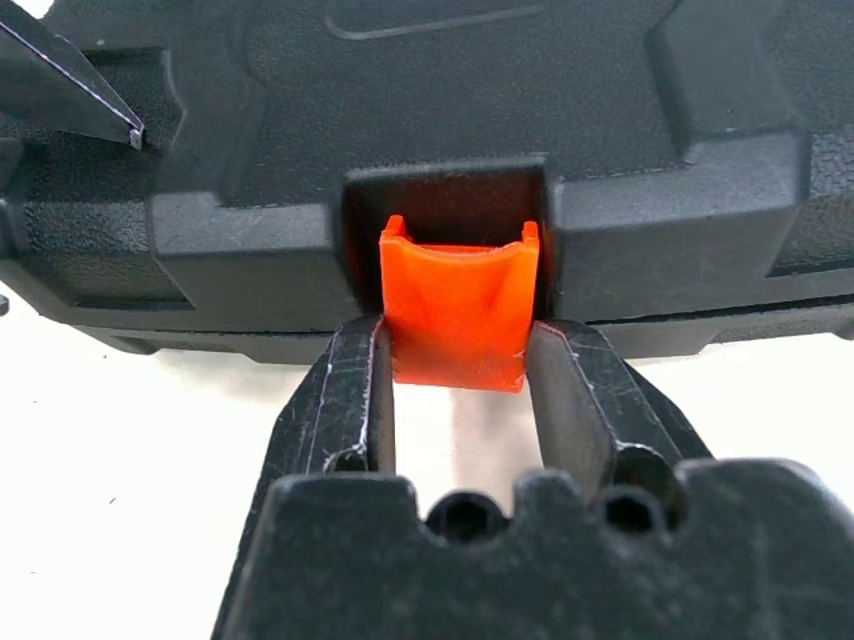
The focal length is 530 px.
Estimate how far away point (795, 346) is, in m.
0.130
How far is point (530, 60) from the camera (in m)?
0.101
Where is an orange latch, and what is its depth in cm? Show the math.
Position in the image: (458, 300)
Edge pixels: (384, 299), (532, 307)
Apparent size = sqrt((532 - 384)**2 + (307 - 299)**2) = 148 px
Real size ~ 2.8 cm
Depth = focal length * real size / apparent size = 530 * 2.8 / 148 = 10.0 cm
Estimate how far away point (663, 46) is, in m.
0.097
